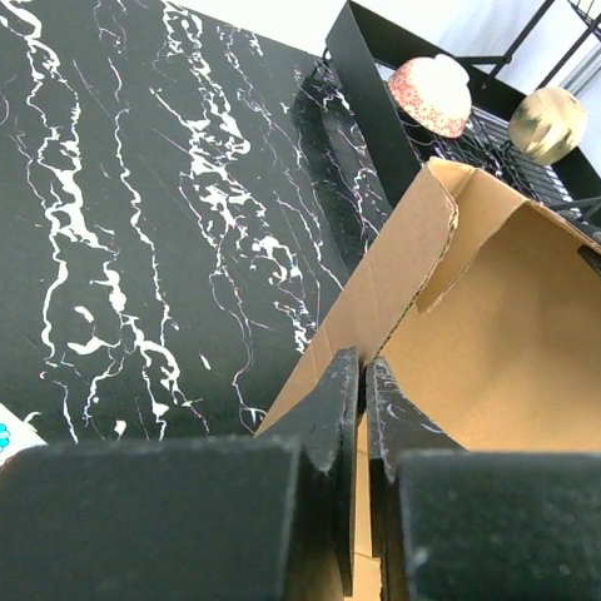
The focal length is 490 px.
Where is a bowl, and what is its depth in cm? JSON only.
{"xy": [428, 87], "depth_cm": 57.1}
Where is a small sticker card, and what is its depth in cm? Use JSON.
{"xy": [0, 435], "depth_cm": 21.3}
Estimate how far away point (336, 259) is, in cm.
40.1
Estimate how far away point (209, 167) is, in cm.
38.4
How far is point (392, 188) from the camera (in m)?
0.45
